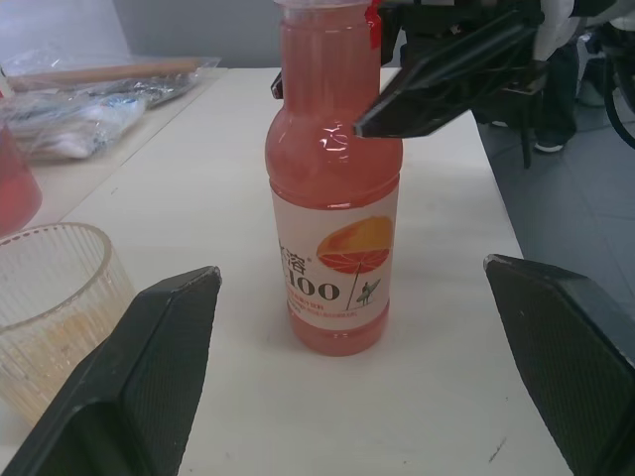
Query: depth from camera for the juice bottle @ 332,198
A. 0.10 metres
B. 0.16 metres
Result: B
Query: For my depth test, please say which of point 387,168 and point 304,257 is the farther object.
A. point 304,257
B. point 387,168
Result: A
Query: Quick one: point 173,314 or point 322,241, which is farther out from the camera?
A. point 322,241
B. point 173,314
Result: A
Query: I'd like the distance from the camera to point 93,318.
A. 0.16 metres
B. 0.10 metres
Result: A
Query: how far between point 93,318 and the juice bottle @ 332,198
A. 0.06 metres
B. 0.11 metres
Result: B
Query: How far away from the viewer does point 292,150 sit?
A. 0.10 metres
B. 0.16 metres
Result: B
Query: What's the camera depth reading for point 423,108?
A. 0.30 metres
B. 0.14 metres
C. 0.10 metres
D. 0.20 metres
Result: B
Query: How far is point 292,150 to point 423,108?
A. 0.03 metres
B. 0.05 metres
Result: B
